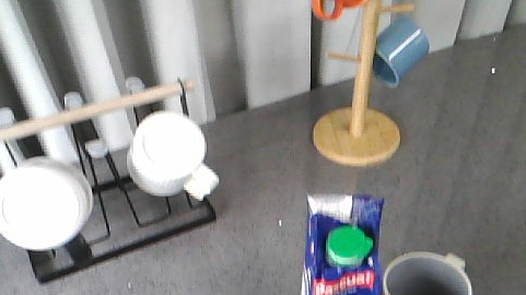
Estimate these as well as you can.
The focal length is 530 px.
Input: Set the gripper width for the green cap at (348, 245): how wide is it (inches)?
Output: Around 1.4in across.
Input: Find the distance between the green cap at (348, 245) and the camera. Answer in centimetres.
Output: Roughly 42.2cm from the viewpoint.
